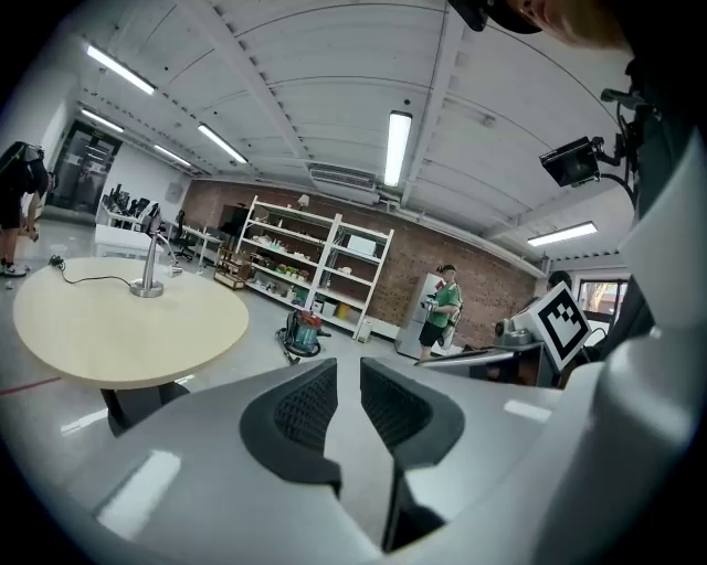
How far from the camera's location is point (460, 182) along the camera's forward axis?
200.1 cm

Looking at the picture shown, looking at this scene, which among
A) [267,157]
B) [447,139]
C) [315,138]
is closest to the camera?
[447,139]

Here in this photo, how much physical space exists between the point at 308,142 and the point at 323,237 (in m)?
1.887

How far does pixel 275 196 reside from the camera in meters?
3.842

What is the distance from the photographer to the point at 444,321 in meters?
2.170

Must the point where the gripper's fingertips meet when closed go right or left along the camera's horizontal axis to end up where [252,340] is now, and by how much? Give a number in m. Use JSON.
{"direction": "left", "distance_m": 1.098}

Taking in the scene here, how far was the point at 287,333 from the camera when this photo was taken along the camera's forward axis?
183.2 cm

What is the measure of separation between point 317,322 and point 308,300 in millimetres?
1073

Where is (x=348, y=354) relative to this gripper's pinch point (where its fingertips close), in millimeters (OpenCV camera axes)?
(2, 1031, 2102)

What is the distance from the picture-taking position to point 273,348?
1.724 meters

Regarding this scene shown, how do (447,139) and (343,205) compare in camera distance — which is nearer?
(447,139)

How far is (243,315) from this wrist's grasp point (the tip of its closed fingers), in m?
0.755

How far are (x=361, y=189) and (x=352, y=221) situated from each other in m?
0.776

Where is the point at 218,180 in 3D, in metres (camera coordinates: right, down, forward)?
(-4.209, -3.183, 4.111)

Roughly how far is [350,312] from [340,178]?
103.02 inches

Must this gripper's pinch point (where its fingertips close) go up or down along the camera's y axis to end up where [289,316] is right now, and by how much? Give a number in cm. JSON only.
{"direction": "down", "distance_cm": 39.2}

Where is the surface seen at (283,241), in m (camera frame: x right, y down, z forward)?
(-1.507, -0.866, 3.693)

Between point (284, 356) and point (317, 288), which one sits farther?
point (317, 288)

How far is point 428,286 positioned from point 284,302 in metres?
2.662

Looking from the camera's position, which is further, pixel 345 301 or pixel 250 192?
pixel 250 192

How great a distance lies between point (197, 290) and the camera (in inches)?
27.23

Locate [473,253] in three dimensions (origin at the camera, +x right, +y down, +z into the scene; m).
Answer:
(2.745, -0.544, 3.109)

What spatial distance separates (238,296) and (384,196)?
10.884ft

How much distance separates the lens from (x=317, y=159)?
2751 millimetres

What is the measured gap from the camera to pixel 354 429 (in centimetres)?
101.6

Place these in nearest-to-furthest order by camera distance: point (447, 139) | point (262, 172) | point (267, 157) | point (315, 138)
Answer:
point (447, 139) < point (315, 138) < point (267, 157) < point (262, 172)

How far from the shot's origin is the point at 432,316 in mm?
2264
